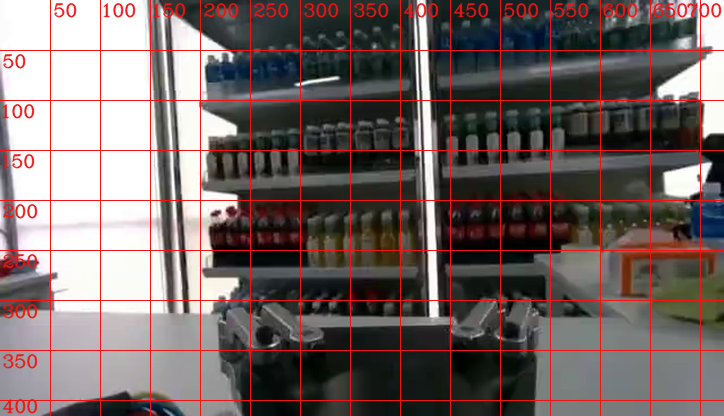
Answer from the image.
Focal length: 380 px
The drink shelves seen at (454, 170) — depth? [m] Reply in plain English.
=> It's 1.34 m away.
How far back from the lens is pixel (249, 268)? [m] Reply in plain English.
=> About 1.48 m.
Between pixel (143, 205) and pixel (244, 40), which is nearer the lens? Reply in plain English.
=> Pixel (244, 40) is the nearer one.
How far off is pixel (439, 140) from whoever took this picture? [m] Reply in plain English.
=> I'd estimate 1.29 m.
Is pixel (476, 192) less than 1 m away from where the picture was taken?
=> nope
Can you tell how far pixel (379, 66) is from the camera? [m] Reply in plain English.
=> That's 1.45 m.
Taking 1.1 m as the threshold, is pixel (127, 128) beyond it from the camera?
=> yep
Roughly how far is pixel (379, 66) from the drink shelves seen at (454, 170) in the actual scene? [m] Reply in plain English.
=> They're about 0.51 m apart.
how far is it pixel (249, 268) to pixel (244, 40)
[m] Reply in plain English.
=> Around 1.03 m, point to point.
